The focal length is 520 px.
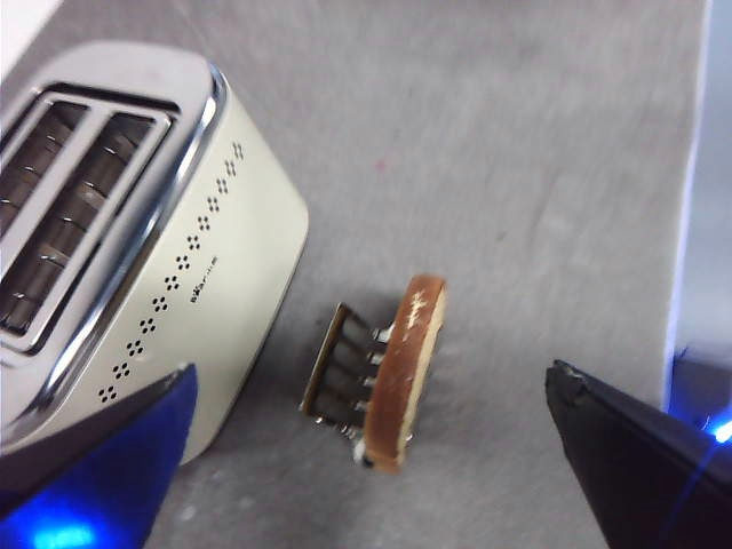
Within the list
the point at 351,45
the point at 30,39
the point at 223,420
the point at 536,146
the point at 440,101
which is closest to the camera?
the point at 223,420

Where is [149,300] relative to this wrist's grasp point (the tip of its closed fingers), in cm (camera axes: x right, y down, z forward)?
(-12.4, -1.3, 15.3)

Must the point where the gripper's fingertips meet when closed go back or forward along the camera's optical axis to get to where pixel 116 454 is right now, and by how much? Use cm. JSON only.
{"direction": "back", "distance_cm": 5.5}

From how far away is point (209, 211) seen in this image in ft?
1.03

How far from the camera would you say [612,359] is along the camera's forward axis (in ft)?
1.22

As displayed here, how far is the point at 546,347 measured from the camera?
0.39 meters

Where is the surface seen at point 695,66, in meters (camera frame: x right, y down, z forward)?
(0.281, -0.182, 0.455)

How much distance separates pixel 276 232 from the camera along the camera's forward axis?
392 millimetres

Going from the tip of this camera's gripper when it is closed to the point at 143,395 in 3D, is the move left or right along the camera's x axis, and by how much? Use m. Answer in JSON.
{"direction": "left", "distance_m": 0.041}

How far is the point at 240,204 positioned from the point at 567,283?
0.820ft

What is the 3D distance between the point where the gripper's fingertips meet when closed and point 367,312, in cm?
29.4

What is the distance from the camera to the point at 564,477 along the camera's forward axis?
1.133ft

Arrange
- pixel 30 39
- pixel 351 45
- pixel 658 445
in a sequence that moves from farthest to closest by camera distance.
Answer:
1. pixel 30 39
2. pixel 351 45
3. pixel 658 445

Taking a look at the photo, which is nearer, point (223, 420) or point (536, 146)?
point (223, 420)

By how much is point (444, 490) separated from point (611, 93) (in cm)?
48.3

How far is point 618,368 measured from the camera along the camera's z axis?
1.210 feet

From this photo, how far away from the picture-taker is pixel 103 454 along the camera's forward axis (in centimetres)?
7.4

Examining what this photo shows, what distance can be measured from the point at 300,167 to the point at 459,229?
16.9cm

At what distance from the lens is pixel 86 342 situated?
0.26m

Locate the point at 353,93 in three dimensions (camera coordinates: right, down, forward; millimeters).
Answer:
(-21, -184, 526)

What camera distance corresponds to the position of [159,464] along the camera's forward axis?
93 millimetres

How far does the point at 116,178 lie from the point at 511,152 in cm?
31.5

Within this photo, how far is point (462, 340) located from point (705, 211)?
0.702 ft

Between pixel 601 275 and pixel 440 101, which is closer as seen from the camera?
pixel 601 275

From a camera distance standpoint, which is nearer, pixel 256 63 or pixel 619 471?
pixel 619 471

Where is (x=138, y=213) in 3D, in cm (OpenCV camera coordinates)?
(-12.7, -3.3, 28.1)

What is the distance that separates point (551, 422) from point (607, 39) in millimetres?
359
